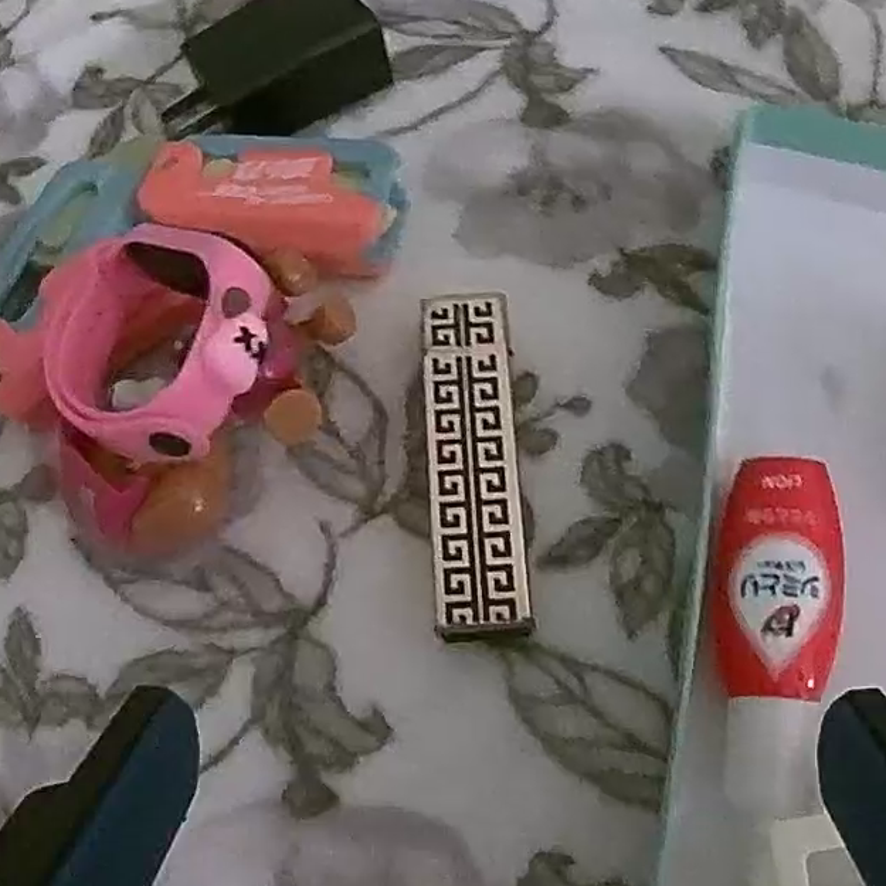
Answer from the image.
In the wrist camera image, does the red tube need to be moved right or left to be at the patterned box located at 482,469? -> Left
What horizontal direction, left or right, takes the red tube to the flowered cover located at 366,838 in this picture? -> Left
In the wrist camera image, does the black adapter need to be moved right or left to be at the red tube? -> Right
Relative to the photo, should the flowered cover located at 366,838 be pushed down or up so it arrives at the patterned box located at 482,469? -> Up
Tell me whether the patterned box located at 482,469 needs to go down or up in the image to reach the black adapter. -> Up
Please say whether the patterned box located at 482,469 is narrow enough for gripper fingers that open to 4 cm. -> Yes
